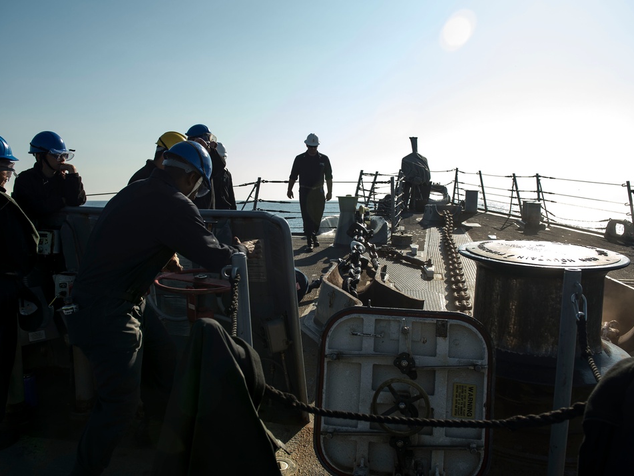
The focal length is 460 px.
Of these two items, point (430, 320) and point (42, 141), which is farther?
point (42, 141)

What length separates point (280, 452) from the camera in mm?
2970

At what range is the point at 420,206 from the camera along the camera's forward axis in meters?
15.0

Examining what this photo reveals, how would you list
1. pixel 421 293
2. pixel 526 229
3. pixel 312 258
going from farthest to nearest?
pixel 526 229
pixel 312 258
pixel 421 293

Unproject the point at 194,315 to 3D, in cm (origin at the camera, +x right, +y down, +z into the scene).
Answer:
(-78, 49, 293)

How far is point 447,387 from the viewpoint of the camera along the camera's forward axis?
2586mm

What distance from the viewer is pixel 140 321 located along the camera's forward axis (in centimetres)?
264

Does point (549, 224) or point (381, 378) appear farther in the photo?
point (549, 224)

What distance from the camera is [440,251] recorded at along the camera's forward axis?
8.30 m

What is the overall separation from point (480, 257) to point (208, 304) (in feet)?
6.40

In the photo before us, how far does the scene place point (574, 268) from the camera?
2.88 m

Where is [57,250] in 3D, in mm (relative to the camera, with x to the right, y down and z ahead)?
(-1988, 95, 3540)

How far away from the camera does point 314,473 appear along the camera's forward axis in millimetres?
2785

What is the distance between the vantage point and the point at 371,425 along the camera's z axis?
2.61m

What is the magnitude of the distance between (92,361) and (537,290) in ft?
8.90

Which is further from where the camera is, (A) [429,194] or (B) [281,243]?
(A) [429,194]

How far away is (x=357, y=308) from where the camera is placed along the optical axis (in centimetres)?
260

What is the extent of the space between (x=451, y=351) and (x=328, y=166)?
21.8 feet

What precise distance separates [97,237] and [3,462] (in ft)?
5.34

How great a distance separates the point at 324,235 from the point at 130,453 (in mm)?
8117

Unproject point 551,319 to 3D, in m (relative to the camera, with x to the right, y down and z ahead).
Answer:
(1.53, 0.53, 3.06)

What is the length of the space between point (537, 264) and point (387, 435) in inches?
56.7

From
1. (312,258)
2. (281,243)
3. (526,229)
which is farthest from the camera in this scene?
(526,229)
